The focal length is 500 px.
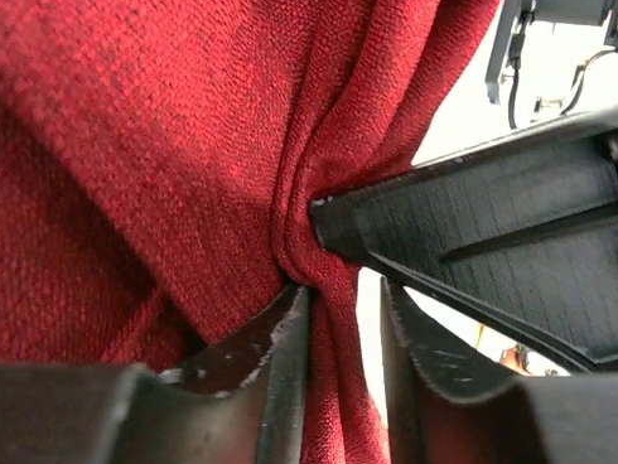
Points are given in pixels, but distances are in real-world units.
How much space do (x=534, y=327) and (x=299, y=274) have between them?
0.061 meters

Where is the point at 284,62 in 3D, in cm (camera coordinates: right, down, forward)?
(-0.6, -4.0, 11.6)

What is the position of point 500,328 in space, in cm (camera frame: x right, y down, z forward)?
(4.7, 2.3, 11.8)

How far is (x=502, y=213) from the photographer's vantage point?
0.116 metres

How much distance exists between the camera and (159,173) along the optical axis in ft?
0.296

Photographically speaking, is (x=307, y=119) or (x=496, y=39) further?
(x=496, y=39)

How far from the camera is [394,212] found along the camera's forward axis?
0.401 feet

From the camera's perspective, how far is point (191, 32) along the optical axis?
0.298 ft

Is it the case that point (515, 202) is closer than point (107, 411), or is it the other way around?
point (107, 411)

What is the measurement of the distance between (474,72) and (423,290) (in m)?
0.254

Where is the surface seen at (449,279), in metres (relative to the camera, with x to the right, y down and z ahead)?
(0.035, 0.012, 0.122)

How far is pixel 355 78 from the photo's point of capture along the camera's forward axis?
0.119 m

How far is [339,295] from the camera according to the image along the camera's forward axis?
0.133m

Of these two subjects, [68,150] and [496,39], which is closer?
[68,150]

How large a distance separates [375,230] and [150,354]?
2.32 inches

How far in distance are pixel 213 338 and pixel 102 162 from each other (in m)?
0.048

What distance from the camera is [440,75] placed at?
0.419ft

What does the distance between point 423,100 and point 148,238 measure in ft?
0.262

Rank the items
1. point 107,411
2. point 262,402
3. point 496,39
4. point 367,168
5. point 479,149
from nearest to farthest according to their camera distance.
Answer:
1. point 107,411
2. point 262,402
3. point 479,149
4. point 367,168
5. point 496,39

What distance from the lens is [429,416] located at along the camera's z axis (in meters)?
0.061

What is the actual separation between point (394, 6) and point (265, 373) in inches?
3.28

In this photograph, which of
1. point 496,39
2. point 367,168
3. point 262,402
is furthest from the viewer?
point 496,39

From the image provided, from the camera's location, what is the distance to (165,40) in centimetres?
8.6
